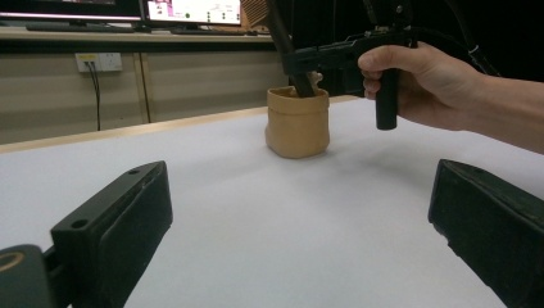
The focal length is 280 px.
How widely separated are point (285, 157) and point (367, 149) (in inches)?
4.90

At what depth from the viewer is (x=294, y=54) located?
0.986 ft

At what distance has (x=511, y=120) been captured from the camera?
25.6 centimetres

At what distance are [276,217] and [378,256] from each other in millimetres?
88

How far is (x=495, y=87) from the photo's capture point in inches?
10.04

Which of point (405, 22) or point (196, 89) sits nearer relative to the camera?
point (405, 22)

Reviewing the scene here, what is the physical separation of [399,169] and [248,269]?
0.756 ft

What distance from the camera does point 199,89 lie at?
5.148 ft

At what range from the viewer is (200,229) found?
0.745ft

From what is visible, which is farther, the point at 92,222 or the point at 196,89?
the point at 196,89

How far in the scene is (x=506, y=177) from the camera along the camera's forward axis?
0.334 metres

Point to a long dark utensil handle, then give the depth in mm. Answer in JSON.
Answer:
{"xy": [280, 31], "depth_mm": 306}

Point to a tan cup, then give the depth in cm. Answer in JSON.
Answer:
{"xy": [295, 125], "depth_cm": 32.8}

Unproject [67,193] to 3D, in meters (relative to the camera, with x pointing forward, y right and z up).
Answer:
(0.260, -0.193, -0.037)

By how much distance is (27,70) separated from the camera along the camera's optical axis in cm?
110.1

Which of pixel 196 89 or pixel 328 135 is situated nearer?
pixel 328 135

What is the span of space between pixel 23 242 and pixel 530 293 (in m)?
0.282

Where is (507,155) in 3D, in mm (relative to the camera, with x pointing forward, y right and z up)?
(392, 334, -2)

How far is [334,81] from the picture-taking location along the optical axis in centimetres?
149.9
